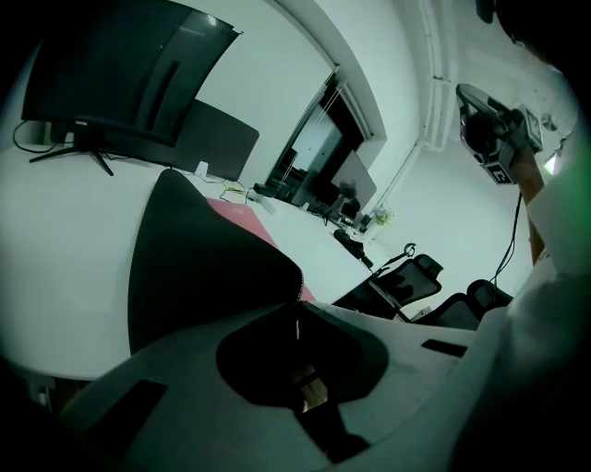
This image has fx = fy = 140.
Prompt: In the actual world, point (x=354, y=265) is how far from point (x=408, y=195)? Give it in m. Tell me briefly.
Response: ~2.547 m

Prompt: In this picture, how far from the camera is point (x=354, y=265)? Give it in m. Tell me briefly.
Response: Around 0.601 m.

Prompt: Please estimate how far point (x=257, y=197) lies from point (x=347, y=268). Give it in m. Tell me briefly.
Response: The distance is about 0.477 m.

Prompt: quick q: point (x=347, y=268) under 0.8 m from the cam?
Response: Yes

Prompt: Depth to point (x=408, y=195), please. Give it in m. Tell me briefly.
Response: Close to 2.124 m.

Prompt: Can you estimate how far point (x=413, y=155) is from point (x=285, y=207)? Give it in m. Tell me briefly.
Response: Best guess: 2.730 m.

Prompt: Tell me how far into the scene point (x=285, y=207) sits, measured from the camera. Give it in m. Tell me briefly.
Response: About 0.758 m from the camera.

